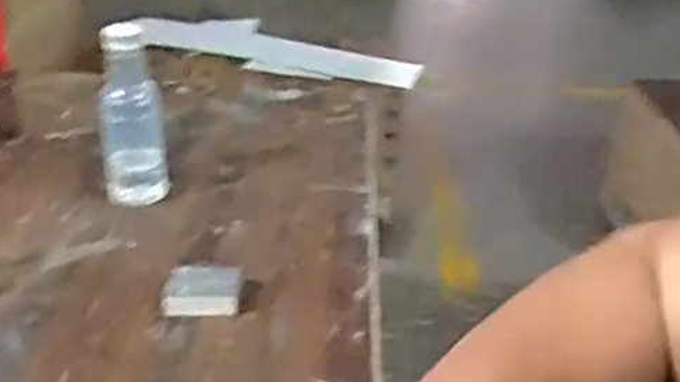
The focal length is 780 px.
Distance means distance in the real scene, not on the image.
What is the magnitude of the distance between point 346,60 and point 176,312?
1.942m

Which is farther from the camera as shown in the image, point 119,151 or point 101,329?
point 119,151

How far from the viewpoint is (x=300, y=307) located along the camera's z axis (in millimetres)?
765

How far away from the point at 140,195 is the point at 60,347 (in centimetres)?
27.7

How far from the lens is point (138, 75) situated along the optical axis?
87.1cm

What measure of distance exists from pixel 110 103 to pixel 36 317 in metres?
0.279

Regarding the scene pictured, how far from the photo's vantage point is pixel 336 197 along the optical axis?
94.2 centimetres

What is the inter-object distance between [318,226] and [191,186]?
0.185 meters

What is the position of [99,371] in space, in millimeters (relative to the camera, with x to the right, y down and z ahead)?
(-206, 155, 666)

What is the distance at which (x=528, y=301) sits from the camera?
359 mm

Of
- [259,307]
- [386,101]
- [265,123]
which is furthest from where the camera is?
[386,101]

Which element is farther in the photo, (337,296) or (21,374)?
(337,296)

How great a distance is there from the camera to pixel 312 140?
1.125 m

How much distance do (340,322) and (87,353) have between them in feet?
0.779

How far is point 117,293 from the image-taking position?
786 mm

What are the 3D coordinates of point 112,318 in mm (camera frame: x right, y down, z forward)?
(-219, 122, 746)

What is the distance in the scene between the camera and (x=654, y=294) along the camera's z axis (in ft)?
1.138

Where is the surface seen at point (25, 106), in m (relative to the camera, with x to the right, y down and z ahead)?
(-0.477, -0.128, 1.179)

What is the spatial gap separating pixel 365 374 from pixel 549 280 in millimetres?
387

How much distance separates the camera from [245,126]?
3.828ft

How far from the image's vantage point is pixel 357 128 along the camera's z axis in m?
1.119

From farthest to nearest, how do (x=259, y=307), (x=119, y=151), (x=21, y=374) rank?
(x=119, y=151)
(x=259, y=307)
(x=21, y=374)

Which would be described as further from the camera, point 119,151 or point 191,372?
point 119,151
